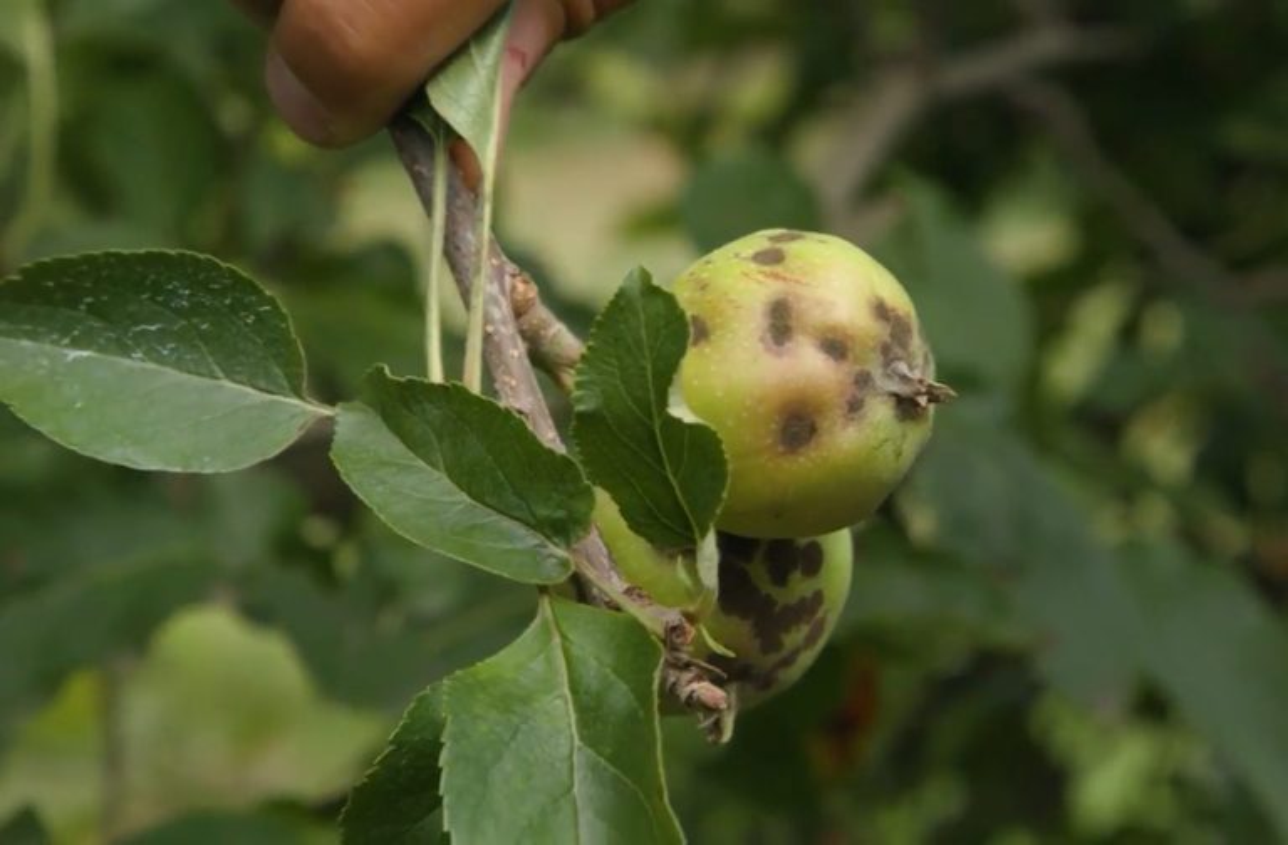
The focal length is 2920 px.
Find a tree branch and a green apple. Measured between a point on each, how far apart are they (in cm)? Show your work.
Tree branch: at (535, 408), depth ~ 39.0 cm
Green apple: at (804, 378), depth ~ 40.5 cm
Gap in the image plane ~ 3.7 cm
Depth gap = 40.5 - 39.0 = 1.5 cm
Distance = sqrt(gap in the image plane**2 + depth gap**2) = sqrt(3.7**2 + 1.5**2) = 4.0 cm
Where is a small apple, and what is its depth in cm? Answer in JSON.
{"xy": [777, 607], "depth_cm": 42.3}
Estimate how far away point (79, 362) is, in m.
0.395
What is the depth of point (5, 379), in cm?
39.2
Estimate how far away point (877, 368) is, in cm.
41.0
